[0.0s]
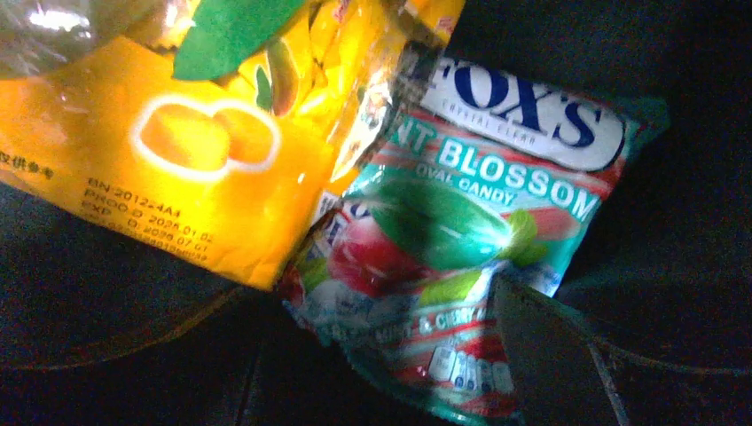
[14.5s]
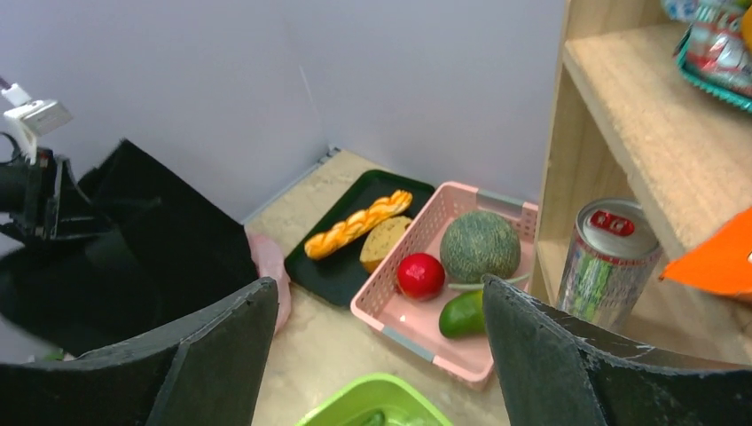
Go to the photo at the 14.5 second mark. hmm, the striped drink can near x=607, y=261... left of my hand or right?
right

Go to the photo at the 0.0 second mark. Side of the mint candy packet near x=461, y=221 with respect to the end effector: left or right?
right

